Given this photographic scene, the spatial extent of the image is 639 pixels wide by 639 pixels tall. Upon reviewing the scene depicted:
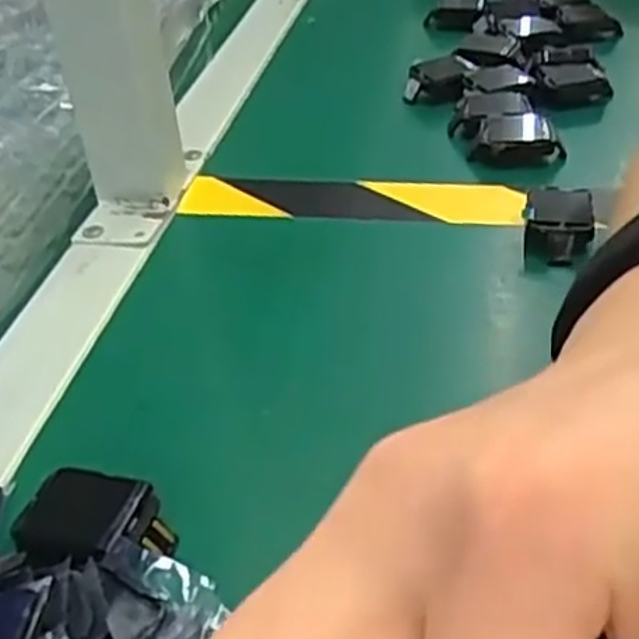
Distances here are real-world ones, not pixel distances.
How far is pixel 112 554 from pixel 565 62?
16.63 inches

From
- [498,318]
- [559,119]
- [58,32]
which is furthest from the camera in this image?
[559,119]

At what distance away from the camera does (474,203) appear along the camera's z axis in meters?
0.458

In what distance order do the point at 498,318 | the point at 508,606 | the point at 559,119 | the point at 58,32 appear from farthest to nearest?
the point at 559,119
the point at 58,32
the point at 498,318
the point at 508,606

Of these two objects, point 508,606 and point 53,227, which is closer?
point 508,606

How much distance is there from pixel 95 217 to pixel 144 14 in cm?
10.3

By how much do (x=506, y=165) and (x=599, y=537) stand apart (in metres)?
0.398

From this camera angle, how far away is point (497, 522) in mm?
109

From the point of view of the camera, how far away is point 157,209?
465 mm

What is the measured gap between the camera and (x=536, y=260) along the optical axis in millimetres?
412

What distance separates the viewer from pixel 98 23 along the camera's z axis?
16.68 inches

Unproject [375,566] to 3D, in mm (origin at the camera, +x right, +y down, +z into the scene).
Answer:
(8, 34, 119)

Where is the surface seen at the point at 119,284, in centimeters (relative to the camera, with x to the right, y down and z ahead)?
(-9.3, -1.6, 43.1)

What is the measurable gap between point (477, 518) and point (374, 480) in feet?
0.071

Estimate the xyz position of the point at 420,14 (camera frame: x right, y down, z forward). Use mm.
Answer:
(88, -260, 751)

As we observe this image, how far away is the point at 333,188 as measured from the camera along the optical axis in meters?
0.481

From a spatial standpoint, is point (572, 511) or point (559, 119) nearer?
point (572, 511)

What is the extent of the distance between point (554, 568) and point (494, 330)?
280mm

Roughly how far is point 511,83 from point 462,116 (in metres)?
0.045

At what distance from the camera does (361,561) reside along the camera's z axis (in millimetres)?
120

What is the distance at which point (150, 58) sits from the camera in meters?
0.443

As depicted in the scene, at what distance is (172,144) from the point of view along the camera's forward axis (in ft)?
1.559

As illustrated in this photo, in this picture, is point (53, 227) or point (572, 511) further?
point (53, 227)
